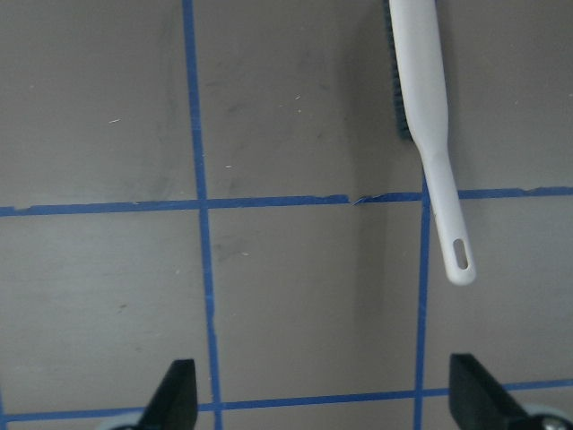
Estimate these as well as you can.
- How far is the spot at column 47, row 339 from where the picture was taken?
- 45.2 centimeters
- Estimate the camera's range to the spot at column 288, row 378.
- 47.9 centimeters
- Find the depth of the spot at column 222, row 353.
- 46.7 centimeters
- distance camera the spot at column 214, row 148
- 42.2 centimeters
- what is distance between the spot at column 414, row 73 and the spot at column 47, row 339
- 46.3 centimeters
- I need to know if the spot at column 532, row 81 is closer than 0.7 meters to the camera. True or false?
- True
